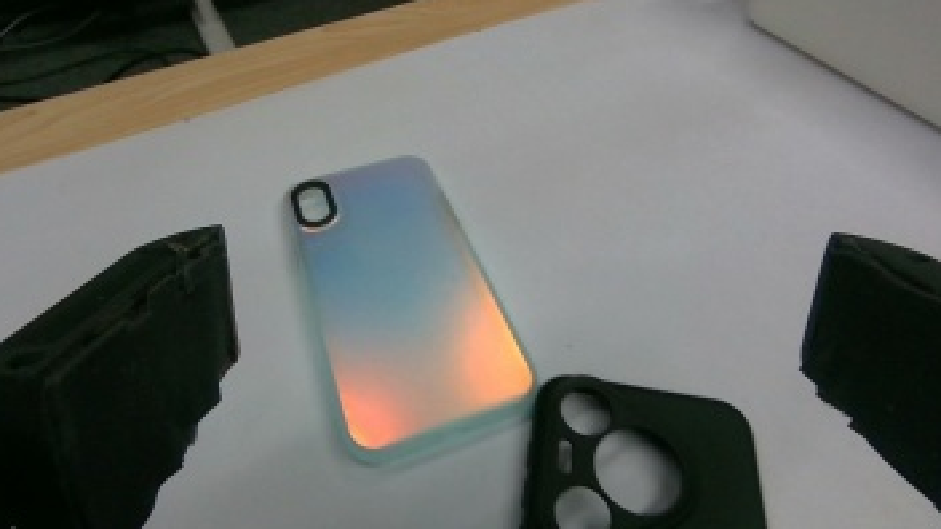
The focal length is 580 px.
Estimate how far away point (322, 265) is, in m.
0.257
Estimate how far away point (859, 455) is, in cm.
20.8
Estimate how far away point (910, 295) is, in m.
0.069
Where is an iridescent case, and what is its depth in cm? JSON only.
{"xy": [429, 362], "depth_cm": 23.0}
